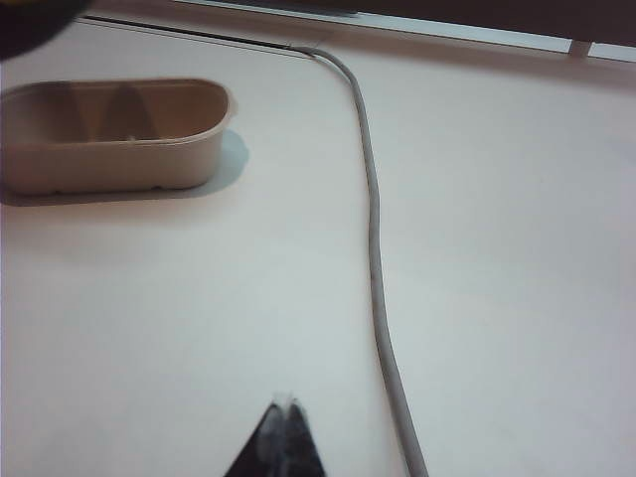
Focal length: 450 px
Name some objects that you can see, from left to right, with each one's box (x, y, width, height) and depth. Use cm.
1. brown plastic container: [0, 79, 235, 116], 39.2 cm
2. gray cable: [83, 15, 345, 462], 19.9 cm

